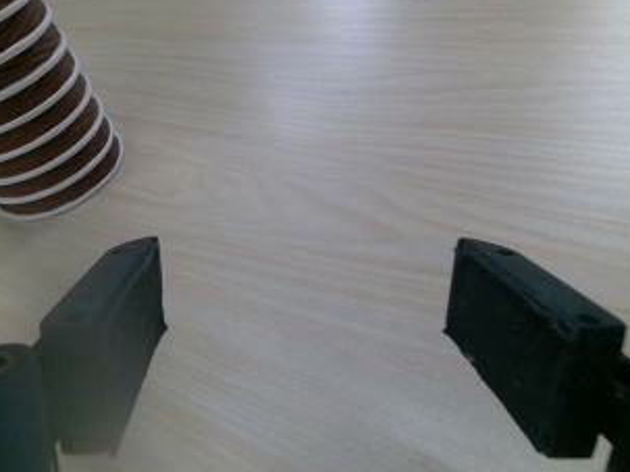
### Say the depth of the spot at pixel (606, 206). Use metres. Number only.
0.202

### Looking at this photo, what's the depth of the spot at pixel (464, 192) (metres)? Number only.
0.218

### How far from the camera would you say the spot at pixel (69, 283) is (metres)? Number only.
0.213

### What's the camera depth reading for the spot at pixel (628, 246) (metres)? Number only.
0.188

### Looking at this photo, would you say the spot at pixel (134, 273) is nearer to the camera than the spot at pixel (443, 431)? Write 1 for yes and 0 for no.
1

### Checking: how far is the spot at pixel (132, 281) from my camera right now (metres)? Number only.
0.080

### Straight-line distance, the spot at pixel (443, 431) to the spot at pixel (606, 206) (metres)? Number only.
0.121

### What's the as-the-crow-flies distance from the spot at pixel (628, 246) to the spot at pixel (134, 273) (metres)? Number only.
0.187

